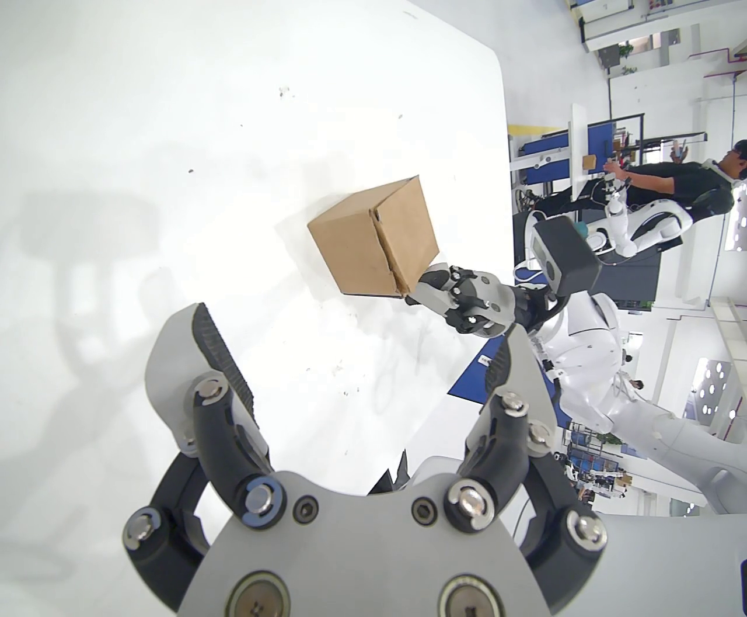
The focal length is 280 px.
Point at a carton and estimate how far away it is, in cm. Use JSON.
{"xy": [374, 246], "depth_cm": 23.3}
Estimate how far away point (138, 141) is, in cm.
16.7
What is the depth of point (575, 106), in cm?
166.2
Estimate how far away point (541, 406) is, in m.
0.086
